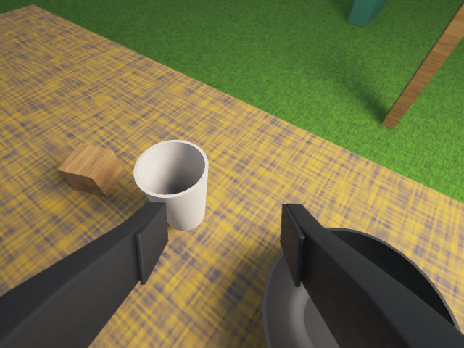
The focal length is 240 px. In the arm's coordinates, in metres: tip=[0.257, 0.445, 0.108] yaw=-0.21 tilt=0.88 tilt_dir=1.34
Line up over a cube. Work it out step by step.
Cube: pixel (92, 170)
Where the gripper would land if lowered vertically: (225, 281)
Gap right in the picture ≈ -0.159 m
Gap up in the picture ≈ 0.108 m
Picture right, in the arm's axes = (cos(yaw), sin(yaw)) = (cos(-0.21), sin(-0.21)) = (0.978, -0.208)
Picture up, in the arm's axes = (-sin(yaw), cos(yaw)) = (0.208, 0.978)
Move = gap right × picture right + gap up × picture up = -0.159 × (0.978, -0.208) + 0.108 × (0.208, 0.978) = (-0.133, 0.139) m
Target = tip + move = (0.257, 0.445) + (-0.133, 0.139) = (0.124, 0.584) m
Length of the move = √((-0.133)² + 0.139²) = 0.192 m
Lined up already (within 0.02 m)? 0.192 ≥ 0.02, so no
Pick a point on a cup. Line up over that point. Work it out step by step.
Cup: pixel (174, 177)
Where the gripper would land if lowered vertically: (225, 281)
Gap right in the picture ≈ -0.063 m
Gap up in the picture ≈ 0.102 m
Picture right, in the arm's axes = (cos(yaw), sin(yaw)) = (cos(-0.21), sin(-0.21)) = (0.978, -0.208)
Picture up, in the arm's axes = (-sin(yaw), cos(yaw)) = (0.208, 0.978)
Move = gap right × picture right + gap up × picture up = -0.063 × (0.978, -0.208) + 0.102 × (0.208, 0.978) = (-0.040, 0.113) m
Target = tip + move = (0.257, 0.445) + (-0.040, 0.113) = (0.217, 0.558) m
Length of the move = √((-0.040)² + 0.113²) = 0.120 m
Lined up already (within 0.02 m)? 0.120 ≥ 0.02, so no
